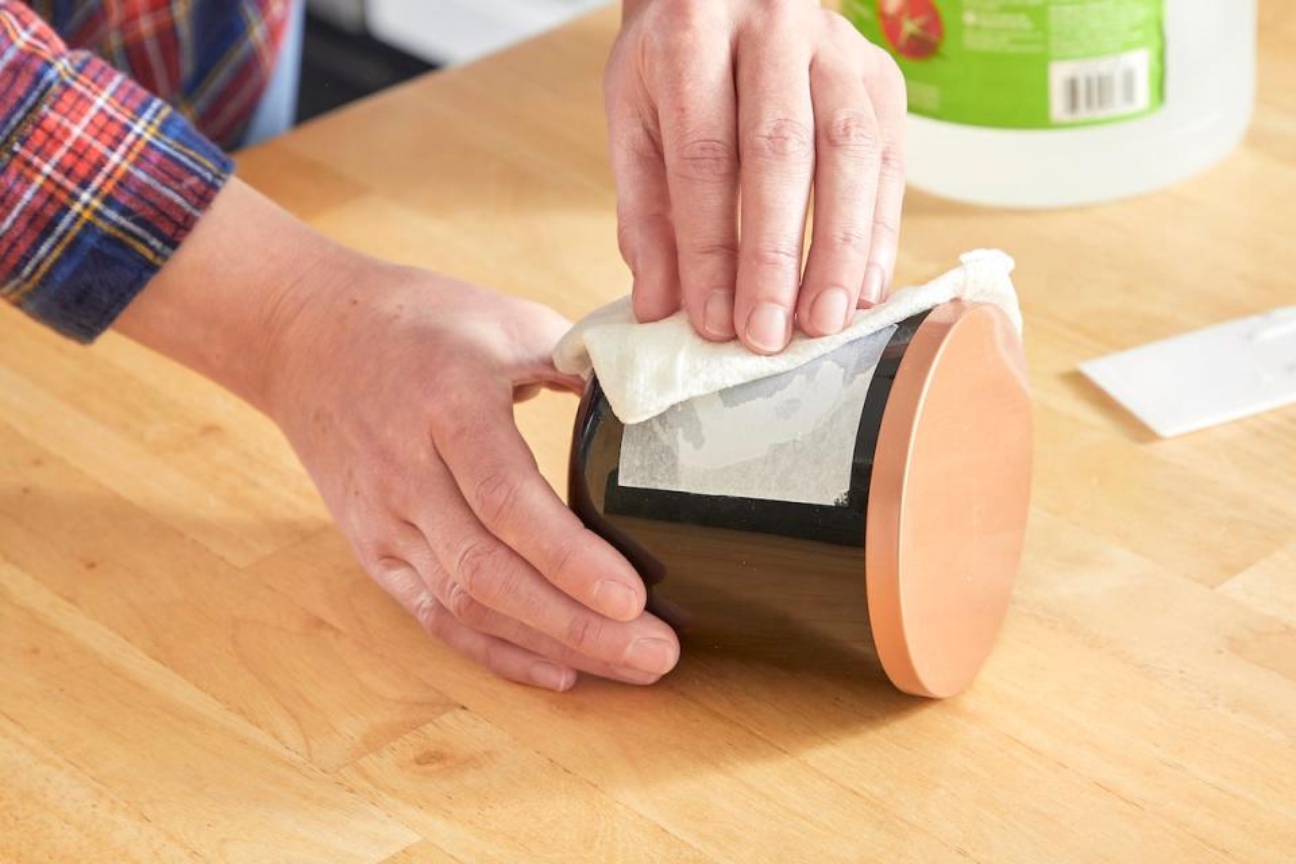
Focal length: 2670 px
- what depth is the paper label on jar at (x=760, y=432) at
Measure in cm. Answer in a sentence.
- The paper label on jar at (x=760, y=432) is at a depth of 63.0cm.
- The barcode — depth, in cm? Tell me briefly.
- The depth at the barcode is 85.0cm.
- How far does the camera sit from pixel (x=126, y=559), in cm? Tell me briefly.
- The camera is separated from pixel (x=126, y=559) by 73.7cm.
